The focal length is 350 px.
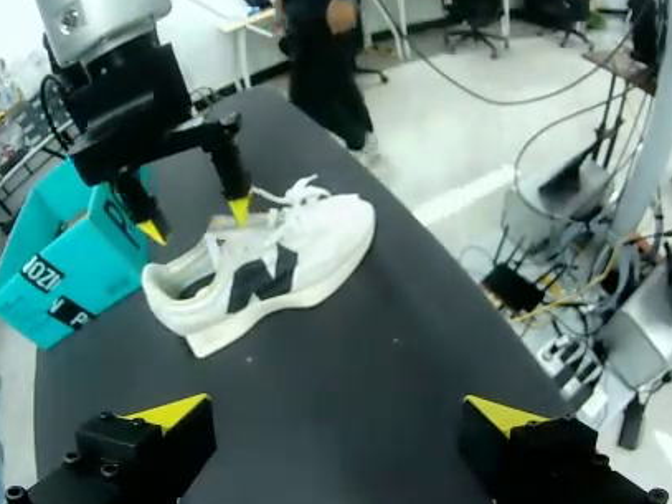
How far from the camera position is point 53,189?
2.118ft

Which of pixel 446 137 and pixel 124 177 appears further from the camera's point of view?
pixel 446 137

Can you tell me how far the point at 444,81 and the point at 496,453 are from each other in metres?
2.77

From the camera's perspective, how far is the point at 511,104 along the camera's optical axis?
2017mm

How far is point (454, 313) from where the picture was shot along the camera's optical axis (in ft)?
1.18

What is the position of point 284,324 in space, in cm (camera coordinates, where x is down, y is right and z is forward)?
(8.5, -6.0, 39.9)

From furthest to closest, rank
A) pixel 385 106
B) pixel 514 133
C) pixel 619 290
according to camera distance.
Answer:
pixel 385 106, pixel 514 133, pixel 619 290

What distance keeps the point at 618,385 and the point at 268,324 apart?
102.3 centimetres

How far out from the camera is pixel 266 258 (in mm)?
368

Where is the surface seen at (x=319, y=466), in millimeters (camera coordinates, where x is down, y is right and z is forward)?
(203, -16, 286)

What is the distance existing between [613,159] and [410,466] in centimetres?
210.3

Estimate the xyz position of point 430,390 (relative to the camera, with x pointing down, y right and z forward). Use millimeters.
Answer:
(135, 92, 313)

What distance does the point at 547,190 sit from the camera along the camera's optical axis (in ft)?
3.20

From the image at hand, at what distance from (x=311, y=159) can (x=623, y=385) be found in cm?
106.9

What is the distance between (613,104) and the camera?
1898mm

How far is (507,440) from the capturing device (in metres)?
0.08

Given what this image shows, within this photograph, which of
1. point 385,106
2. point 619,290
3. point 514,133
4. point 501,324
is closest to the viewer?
point 501,324

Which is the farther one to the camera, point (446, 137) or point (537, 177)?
point (446, 137)

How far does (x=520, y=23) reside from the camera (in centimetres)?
322.2

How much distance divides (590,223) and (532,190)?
0.730ft

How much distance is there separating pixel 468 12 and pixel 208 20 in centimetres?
224.0

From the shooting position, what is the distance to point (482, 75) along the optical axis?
7.740 feet

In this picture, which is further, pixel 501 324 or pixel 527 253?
pixel 527 253
